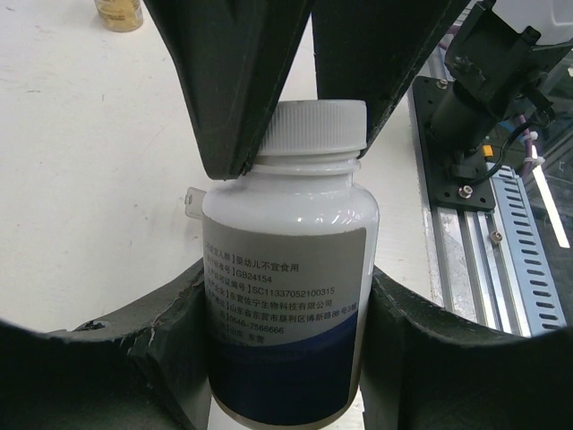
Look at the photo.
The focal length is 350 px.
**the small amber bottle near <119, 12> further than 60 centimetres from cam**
nope

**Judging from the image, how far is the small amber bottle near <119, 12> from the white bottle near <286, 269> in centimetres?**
45.9 centimetres

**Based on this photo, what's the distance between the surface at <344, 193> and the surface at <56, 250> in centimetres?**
28.2 centimetres

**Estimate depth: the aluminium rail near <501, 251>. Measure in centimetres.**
34.7 centimetres

